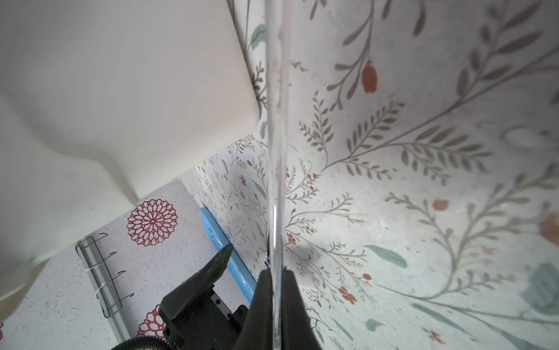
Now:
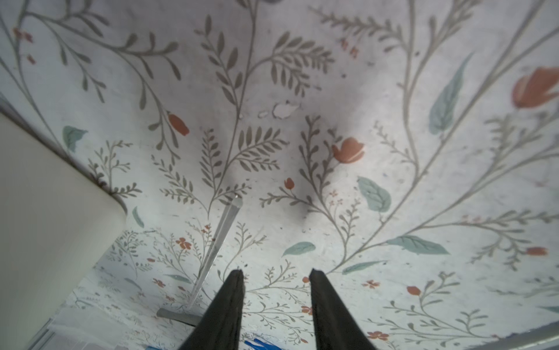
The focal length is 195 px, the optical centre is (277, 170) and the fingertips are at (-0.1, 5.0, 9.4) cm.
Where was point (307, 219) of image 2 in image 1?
[424, 243]
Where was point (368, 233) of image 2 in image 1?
[487, 308]
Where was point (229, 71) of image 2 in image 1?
[494, 56]
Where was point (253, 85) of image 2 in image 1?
[510, 90]
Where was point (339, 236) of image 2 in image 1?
[445, 281]
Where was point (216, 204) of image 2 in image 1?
[340, 166]
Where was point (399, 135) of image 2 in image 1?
out of view
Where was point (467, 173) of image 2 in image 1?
out of view
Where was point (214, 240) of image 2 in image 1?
[311, 188]
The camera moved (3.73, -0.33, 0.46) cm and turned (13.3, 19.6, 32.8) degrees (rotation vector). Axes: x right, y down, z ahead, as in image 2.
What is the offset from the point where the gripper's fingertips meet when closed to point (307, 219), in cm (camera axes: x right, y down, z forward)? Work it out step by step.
In image 1: (424, 243)
Lens distortion: small
With the camera's turn undone = (424, 243) rotated by (-13.3, -19.6, -32.8) degrees = (370, 211)
Disparity in x = 370 - 307 = 63 px
Pixels from centre = 370 - 277 = 93 px
Depth = (focal length · move right - pixels from centre · move ahead) / disparity = (195 · 3.73 - 93 · 0.46) / 63 = (727.35 - 42.78) / 63 = 684.57 / 63 = 10.9 cm
Right of the camera ≈ 1.6 cm
Down from the camera ≈ 2.6 cm
From the fingertips = (right, down, depth) - fingertips = (1.6, 2.6, 10.9) - (-0.1, 5.0, 9.4) = (1.7, -2.4, 1.5) cm
Between the fingers? no
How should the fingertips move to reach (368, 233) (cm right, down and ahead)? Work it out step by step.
In image 1: (487, 308)
Lens distortion: small
With the camera's turn undone = (487, 308) rotated by (-13.3, -19.6, -32.8) degrees = (434, 227)
Disparity in x = 434 - 368 = 66 px
Pixels from centre = 434 - 277 = 157 px
Depth = (focal length · move right - pixels from centre · move ahead) / disparity = (195 · 3.73 - 157 · 0.46) / 66 = (727.35 - 72.22) / 66 = 655.13 / 66 = 9.9 cm
Right of the camera ≈ 4.6 cm
Down from the camera ≈ 3.0 cm
From the fingertips = (right, down, depth) - fingertips = (4.6, 3.0, 9.9) - (-0.1, 5.0, 9.4) = (4.7, -2.0, 0.5) cm
Between the fingers? maybe
